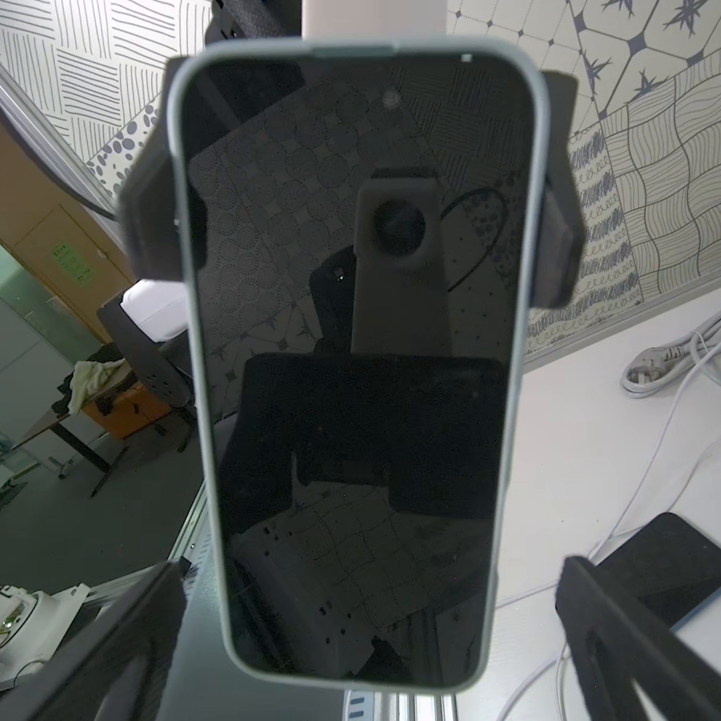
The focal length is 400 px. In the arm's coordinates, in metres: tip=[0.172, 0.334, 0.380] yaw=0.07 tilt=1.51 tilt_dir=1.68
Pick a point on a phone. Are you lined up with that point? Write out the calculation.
Phone: pixel (358, 158)
Going straight down, the gripper lands at: (428, 651)
Offset right in the image ≈ 0.037 m, after correcting for the viewing angle (in raw pixels, the point is left of the landing spot)
Offset up in the image ≈ 0.032 m
Image right, in the arm's axes = (cos(yaw), sin(yaw)) = (cos(0.07), sin(0.07)) = (0.998, 0.070)
Image up, in the arm's axes = (-sin(yaw), cos(yaw)) = (-0.070, 0.998)
Move = offset right × image right + offset up × image up = 0.037 × (0.998, 0.070) + 0.032 × (-0.070, 0.998) = (0.035, 0.035) m
Goal = tip + move = (0.172, 0.334) + (0.035, 0.035) = (0.207, 0.369) m
Distance to move = √(0.035² + 0.035²) = 0.049 m
Lined up (within 0.02 m)? 0.049 ≥ 0.02, so no
